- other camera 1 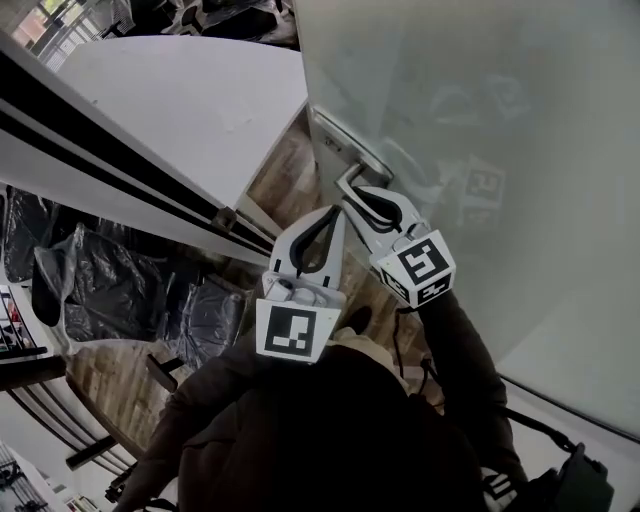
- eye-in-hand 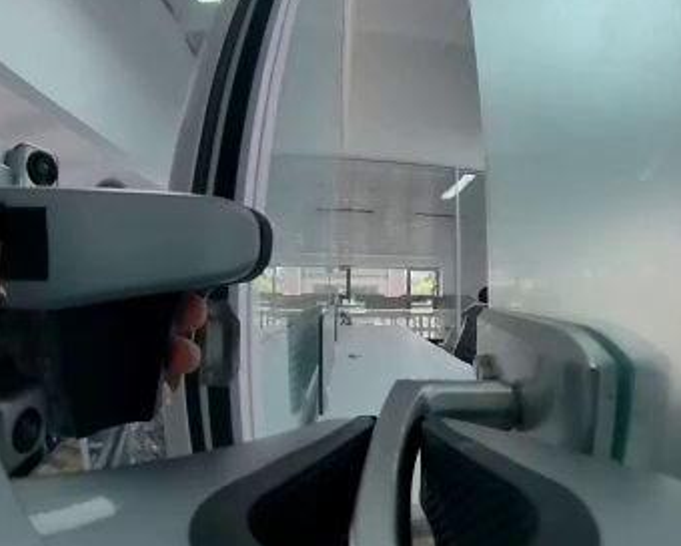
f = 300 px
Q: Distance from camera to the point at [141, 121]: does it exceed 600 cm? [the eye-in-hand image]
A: no
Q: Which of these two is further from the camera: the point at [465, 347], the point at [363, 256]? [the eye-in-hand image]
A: point at [363, 256]
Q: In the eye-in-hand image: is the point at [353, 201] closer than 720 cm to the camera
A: yes
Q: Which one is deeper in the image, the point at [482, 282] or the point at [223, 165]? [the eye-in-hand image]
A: point at [482, 282]
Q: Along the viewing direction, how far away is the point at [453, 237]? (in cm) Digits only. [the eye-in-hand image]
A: 312
